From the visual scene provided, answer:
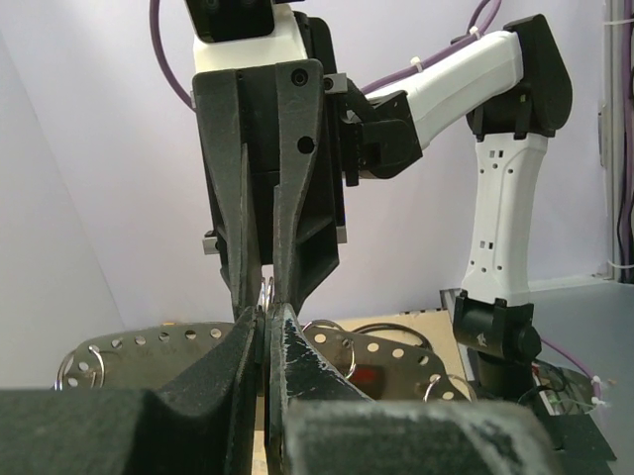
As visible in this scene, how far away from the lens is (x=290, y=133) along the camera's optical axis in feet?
0.62

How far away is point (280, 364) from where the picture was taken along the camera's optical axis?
9.2 cm

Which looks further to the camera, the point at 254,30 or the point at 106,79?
the point at 106,79

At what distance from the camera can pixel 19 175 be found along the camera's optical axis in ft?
2.54

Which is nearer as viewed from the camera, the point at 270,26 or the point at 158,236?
the point at 270,26

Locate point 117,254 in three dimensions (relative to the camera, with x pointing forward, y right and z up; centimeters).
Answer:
(93.7, -45.3, -3.9)

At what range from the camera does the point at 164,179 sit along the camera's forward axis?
2.799 feet

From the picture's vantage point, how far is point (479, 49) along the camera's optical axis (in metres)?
0.41

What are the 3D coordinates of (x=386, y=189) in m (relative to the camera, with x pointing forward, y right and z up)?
(0.793, 0.127, 0.088)

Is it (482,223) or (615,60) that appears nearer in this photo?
(482,223)

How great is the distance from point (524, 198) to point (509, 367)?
0.659 ft

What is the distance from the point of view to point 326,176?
0.21m

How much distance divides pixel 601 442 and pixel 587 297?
1.073 feet

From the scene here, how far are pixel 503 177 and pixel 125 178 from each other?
2.361 ft

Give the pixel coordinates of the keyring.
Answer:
[266, 295]

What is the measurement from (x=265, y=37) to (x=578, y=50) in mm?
660

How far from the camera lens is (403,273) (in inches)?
33.47

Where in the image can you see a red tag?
(371, 377)

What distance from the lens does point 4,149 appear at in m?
0.75
